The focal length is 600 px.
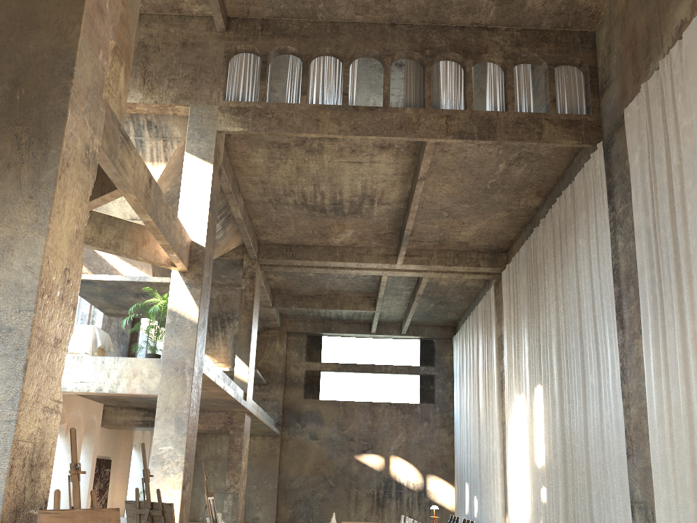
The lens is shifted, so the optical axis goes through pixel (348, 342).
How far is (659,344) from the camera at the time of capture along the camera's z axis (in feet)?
31.5

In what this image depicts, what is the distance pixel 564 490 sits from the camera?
43.4ft

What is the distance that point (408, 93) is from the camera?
13.0m

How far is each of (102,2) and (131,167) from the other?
336 cm

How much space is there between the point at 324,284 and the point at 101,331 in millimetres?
11605

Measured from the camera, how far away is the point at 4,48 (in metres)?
4.80

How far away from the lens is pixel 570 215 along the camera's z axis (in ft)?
44.7

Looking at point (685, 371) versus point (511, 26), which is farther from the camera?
point (511, 26)

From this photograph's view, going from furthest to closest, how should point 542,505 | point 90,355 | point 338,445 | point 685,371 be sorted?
point 338,445, point 542,505, point 90,355, point 685,371

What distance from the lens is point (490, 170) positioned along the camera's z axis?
1459 centimetres

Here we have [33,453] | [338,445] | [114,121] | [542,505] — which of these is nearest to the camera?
[33,453]

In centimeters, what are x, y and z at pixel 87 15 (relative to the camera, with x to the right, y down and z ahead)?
(-216, -270, 494)

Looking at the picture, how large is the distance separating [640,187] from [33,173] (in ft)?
31.1

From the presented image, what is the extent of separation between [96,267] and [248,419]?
694 centimetres

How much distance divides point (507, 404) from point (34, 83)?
1593 cm

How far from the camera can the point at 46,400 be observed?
14.8ft

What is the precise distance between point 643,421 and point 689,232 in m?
3.31

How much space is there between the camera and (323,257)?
19.5 metres

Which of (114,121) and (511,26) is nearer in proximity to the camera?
(114,121)

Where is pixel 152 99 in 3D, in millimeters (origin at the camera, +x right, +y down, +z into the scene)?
(-4098, -5076, 12484)

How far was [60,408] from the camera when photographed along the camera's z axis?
4.74 meters

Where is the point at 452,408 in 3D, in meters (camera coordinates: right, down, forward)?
(4.84, 3.07, 27.90)
